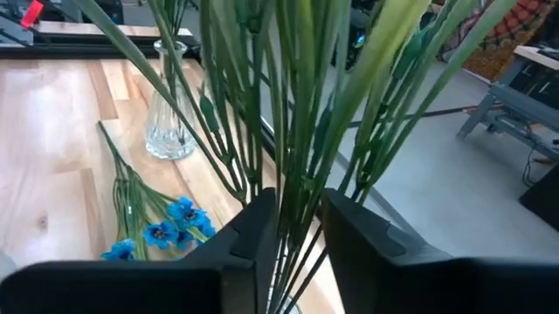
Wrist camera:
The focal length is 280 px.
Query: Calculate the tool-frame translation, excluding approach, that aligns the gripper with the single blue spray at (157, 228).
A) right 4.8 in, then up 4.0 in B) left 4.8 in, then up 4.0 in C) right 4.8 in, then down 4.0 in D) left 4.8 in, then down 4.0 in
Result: D
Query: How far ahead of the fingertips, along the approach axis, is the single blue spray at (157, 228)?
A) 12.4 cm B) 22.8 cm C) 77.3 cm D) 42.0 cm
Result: A
